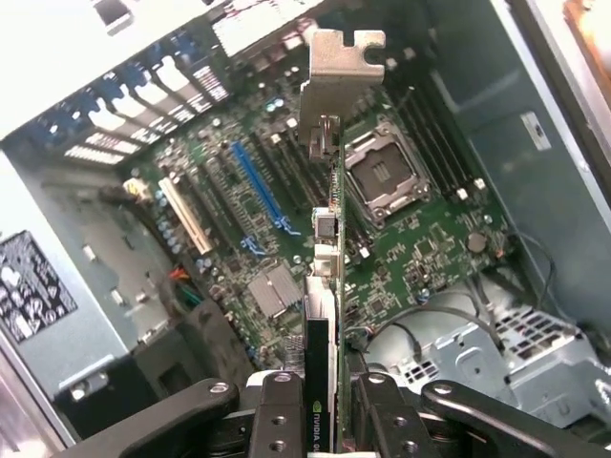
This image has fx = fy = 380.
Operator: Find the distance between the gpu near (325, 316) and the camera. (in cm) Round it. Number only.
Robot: 13
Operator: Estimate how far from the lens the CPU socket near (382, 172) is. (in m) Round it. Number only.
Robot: 0.39
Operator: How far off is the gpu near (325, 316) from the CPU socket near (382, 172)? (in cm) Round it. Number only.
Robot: 28
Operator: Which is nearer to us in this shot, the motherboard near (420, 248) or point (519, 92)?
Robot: point (519, 92)
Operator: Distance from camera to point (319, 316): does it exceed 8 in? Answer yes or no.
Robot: No
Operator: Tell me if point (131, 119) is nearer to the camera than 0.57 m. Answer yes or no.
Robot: Yes
